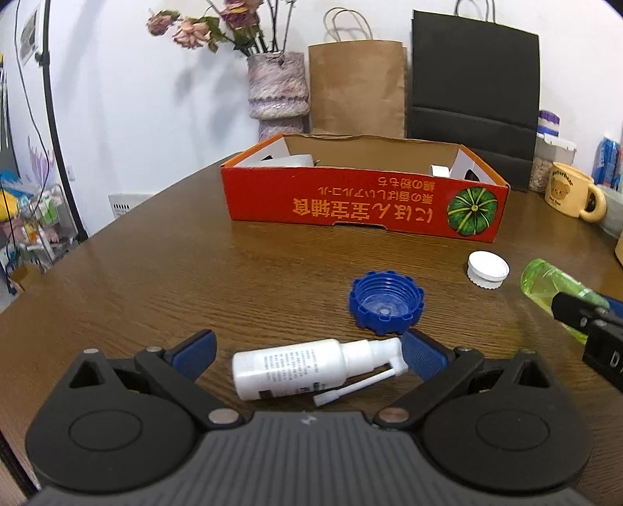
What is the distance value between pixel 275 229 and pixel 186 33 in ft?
1.489

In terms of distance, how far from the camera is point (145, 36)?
24.35 inches

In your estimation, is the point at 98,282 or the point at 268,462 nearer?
the point at 268,462

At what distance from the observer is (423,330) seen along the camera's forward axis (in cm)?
19.7

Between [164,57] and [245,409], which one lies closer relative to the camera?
[245,409]

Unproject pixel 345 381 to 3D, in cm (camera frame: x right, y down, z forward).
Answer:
(2.1, 7.3, 16.2)

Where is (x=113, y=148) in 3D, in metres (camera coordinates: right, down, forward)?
(-0.795, -0.449, 0.916)

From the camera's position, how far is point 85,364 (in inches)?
2.75

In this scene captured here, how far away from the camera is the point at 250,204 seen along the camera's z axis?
0.341 metres

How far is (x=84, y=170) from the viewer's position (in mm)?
1050

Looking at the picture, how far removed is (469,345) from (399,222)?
0.167 meters

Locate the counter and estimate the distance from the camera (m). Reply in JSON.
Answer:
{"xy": [175, 280], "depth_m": 0.260}

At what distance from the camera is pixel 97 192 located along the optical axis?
109.1cm

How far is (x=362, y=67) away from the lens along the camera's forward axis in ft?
1.617

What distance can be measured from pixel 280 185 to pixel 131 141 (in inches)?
36.01

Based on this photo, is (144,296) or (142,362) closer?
(142,362)

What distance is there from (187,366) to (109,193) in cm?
133.2

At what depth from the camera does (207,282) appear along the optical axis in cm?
25.6
